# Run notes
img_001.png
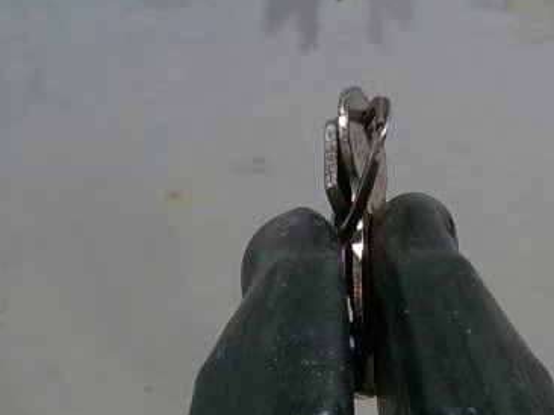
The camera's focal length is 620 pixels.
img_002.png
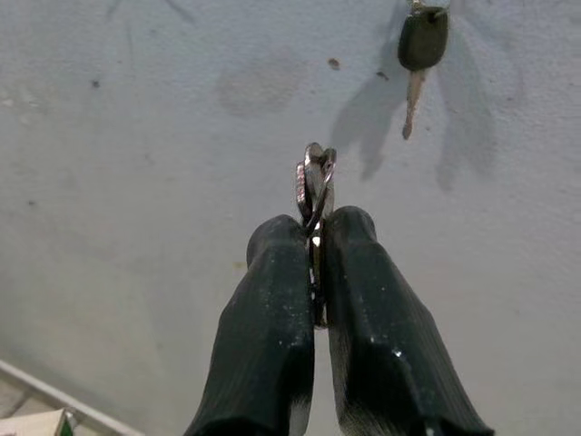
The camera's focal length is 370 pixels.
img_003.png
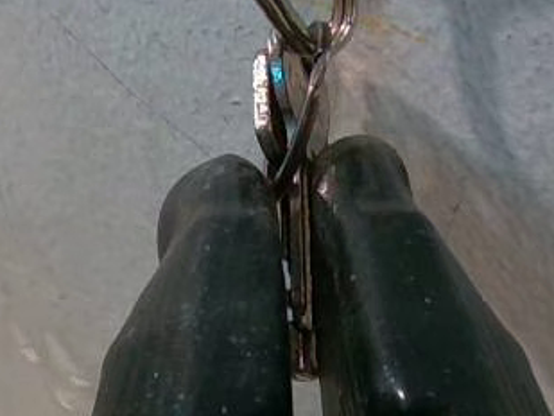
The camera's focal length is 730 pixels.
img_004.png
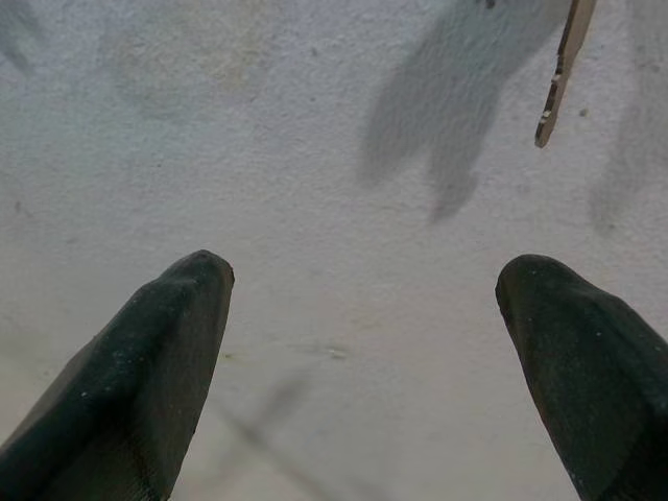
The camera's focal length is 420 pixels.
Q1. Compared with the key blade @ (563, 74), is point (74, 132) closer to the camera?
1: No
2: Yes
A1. 1

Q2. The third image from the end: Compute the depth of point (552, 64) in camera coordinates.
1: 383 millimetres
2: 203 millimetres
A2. 2

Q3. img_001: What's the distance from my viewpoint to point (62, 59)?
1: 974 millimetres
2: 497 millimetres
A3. 2

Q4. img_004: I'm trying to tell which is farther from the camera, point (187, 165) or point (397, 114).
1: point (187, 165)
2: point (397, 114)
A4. 1

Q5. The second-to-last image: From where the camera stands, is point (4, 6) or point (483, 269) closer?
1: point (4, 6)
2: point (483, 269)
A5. 2

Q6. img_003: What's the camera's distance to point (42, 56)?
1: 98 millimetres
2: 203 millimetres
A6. 2

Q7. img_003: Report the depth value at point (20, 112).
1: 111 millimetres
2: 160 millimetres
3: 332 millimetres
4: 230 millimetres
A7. 4

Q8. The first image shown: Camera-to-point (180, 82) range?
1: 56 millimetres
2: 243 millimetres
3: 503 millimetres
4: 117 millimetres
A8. 3

